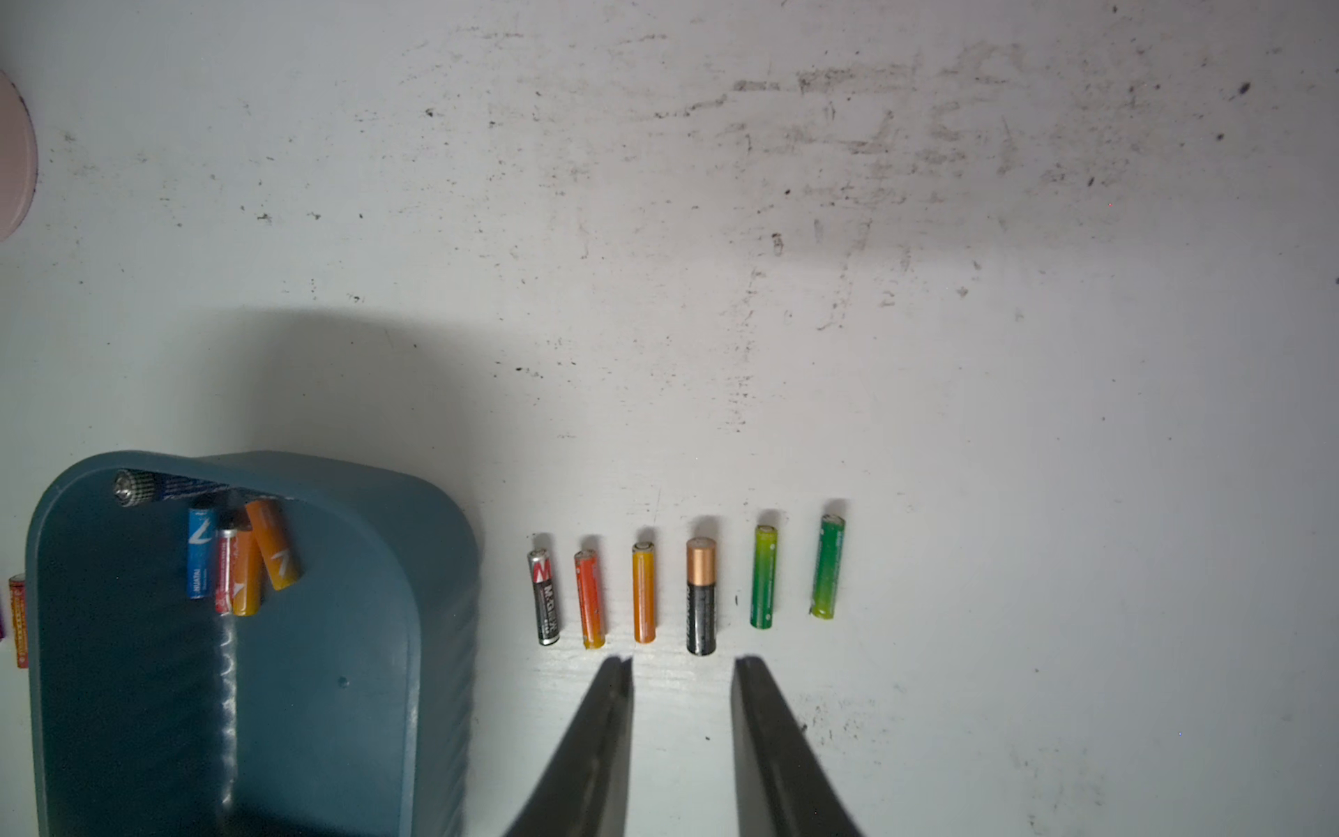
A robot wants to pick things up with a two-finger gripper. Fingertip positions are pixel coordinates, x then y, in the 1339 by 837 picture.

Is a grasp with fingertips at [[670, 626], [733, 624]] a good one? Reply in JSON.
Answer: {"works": true}

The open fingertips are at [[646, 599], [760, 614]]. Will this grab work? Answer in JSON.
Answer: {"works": false, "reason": "blocked"}

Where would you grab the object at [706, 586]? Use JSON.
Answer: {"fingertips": [[688, 682], [717, 492]]}

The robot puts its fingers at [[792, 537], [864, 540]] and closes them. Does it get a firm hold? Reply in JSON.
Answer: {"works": true}

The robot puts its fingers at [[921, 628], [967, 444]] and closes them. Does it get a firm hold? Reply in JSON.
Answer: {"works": false, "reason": "misses"}

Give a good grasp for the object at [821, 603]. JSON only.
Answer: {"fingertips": [[823, 626], [831, 499]]}

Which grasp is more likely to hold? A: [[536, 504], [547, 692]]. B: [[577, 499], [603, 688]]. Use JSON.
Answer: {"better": "B", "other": "misses"}

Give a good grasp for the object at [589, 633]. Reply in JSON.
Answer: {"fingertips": [[578, 515], [605, 673]]}

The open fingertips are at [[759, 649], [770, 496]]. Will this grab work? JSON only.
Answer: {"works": true}

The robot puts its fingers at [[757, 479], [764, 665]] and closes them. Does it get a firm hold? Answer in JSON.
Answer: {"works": true}

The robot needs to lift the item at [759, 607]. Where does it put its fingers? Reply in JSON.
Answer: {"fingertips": [[753, 653], [771, 490]]}

